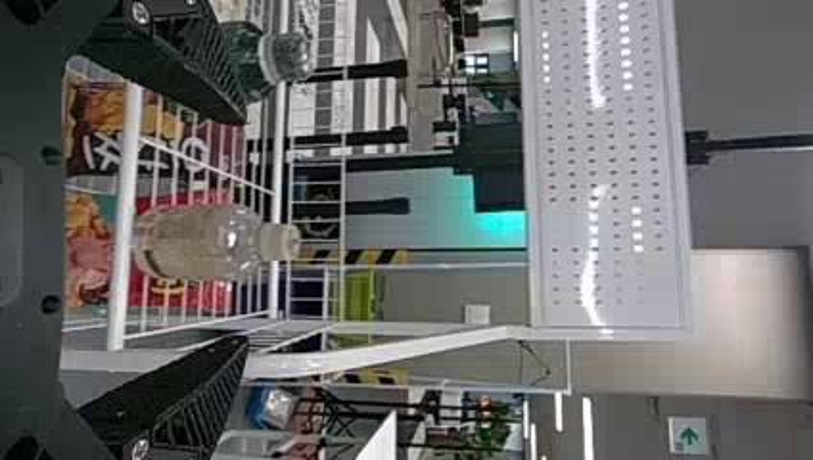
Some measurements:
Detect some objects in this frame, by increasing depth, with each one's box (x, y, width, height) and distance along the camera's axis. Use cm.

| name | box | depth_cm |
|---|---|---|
| clear plastic bottle | [132, 205, 169, 77] | 31.8 |
| clear plastic bottle | [221, 21, 93, 83] | 35.0 |
| white perforated metal panel | [520, 0, 170, 339] | 51.8 |
| yellow-green chair | [330, 270, 48, 79] | 193.7 |
| green exit sign | [667, 416, 44, 40] | 263.1 |

